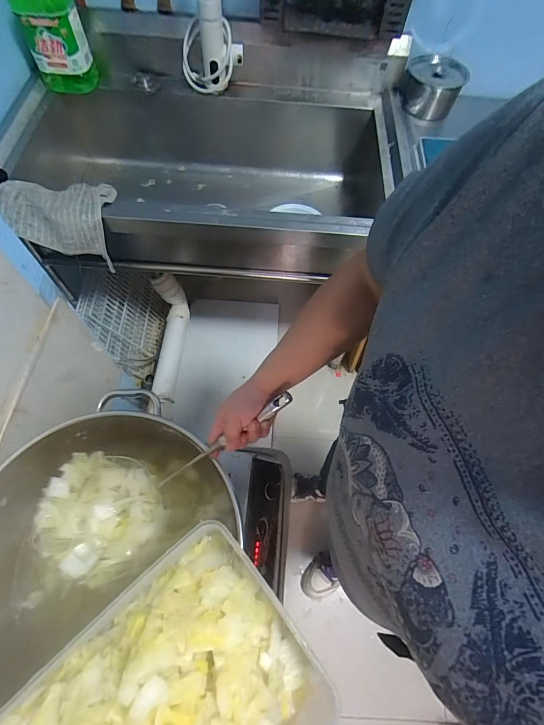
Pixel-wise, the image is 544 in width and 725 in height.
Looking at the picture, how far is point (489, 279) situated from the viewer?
20.3 centimetres

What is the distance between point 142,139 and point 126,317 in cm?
64.1

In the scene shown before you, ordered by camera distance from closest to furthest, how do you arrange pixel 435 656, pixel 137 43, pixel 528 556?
pixel 528 556 < pixel 435 656 < pixel 137 43

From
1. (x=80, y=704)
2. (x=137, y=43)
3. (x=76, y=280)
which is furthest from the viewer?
(x=76, y=280)

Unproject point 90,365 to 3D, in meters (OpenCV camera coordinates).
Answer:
(-0.475, 0.007, 0.935)

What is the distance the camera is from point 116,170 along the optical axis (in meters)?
1.246

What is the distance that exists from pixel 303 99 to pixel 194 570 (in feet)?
3.851

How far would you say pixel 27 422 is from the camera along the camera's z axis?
694 millimetres

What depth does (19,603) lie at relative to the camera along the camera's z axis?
0.603 m

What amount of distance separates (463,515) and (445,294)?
13.6 cm

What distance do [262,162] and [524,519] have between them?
1.250m

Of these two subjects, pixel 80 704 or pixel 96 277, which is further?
pixel 96 277

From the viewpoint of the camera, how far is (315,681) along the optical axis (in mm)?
429

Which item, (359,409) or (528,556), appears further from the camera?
(359,409)

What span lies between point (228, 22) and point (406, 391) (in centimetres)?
115.4

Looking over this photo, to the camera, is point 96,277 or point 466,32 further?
point 96,277

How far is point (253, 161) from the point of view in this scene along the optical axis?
1.178 meters

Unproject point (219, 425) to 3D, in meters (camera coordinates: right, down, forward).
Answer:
(-0.076, 0.090, 0.515)

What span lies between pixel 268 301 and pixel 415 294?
1.456 m

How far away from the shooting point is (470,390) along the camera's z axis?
0.215 meters

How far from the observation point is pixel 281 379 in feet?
1.578

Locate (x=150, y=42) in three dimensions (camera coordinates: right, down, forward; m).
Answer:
(-0.343, -0.906, 1.011)

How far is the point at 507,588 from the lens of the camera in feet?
0.644
